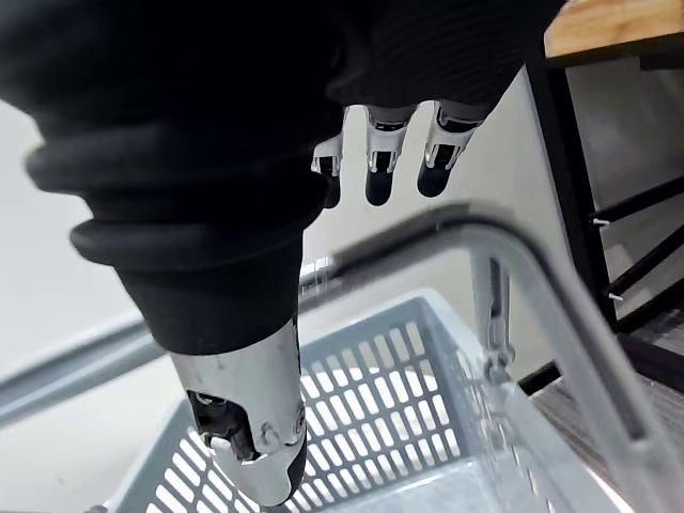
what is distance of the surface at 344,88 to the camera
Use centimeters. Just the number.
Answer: 6.3
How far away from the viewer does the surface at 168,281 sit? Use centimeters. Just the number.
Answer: 6.2
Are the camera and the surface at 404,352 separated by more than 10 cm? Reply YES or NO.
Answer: YES
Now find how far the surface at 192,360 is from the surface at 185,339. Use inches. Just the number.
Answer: 0.2
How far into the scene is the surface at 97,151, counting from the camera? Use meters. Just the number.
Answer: 0.049
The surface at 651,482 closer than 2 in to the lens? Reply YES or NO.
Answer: NO
